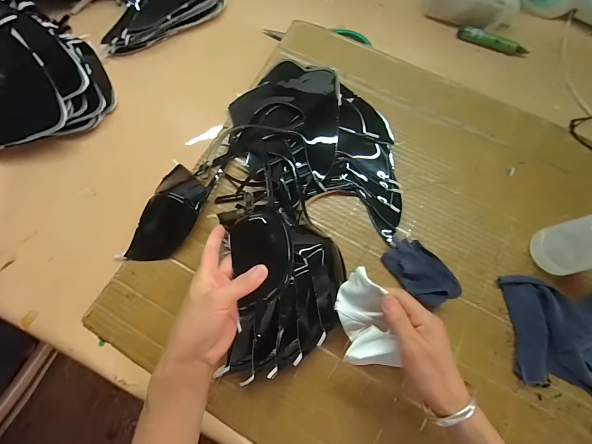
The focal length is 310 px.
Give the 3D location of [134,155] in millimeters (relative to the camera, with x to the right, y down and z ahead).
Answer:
(-256, -105, 493)

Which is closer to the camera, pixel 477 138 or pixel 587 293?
pixel 587 293

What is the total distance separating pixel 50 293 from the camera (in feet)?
1.42

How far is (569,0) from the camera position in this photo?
52.5 centimetres

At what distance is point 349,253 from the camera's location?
1.449ft

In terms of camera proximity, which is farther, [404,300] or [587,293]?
[587,293]

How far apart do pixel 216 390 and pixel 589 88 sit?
0.73m

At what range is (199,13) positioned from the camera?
0.57m

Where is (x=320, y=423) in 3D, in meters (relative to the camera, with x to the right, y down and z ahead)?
(0.030, 0.244, 0.378)

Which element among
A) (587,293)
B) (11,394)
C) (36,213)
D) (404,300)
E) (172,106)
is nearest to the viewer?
(404,300)

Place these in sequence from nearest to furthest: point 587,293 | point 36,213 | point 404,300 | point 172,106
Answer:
point 404,300 → point 587,293 → point 36,213 → point 172,106

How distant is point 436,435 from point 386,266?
205mm

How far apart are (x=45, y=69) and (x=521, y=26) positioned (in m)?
0.81

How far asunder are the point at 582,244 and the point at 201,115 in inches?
22.34

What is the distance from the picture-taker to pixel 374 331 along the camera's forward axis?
339 millimetres

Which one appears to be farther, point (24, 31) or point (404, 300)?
point (24, 31)

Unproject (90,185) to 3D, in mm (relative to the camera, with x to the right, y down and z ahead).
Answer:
(-312, -55, 475)

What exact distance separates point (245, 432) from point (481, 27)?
0.73 m

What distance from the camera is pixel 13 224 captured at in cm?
46.4

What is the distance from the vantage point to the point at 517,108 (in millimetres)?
503

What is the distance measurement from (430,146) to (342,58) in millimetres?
211

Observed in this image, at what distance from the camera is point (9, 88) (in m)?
0.53

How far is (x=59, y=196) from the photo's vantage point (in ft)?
1.53
